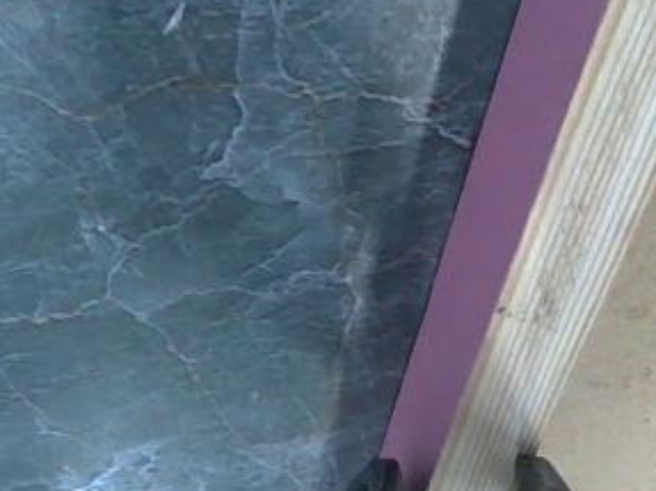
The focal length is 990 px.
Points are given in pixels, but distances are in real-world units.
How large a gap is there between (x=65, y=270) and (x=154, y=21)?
0.119 feet

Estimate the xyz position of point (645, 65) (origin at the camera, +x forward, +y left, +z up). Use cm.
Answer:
(11.1, -3.6, 2.1)

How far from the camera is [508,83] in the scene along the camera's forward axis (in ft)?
0.407

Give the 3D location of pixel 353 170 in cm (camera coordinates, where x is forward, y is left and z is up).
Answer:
(13.1, -0.4, 1.0)

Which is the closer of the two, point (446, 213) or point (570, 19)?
point (570, 19)

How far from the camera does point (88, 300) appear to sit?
0.449 feet

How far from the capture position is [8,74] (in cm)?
11.7

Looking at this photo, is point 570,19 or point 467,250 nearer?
point 570,19

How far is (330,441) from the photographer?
16.1 centimetres

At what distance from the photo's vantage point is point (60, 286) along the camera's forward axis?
0.135 meters

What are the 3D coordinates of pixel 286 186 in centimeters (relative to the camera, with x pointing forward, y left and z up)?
(13.1, 0.5, 0.7)

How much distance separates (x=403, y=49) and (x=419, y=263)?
3.3 centimetres

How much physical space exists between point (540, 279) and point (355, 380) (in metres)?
0.040

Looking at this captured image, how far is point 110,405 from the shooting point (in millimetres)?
149

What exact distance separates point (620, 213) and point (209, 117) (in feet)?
0.170

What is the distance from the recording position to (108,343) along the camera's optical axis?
0.142 metres

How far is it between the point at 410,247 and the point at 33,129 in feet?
0.166

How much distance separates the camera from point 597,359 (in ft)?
0.499

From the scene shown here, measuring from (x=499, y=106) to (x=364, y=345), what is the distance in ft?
0.143

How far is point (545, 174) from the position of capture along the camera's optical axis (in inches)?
4.66
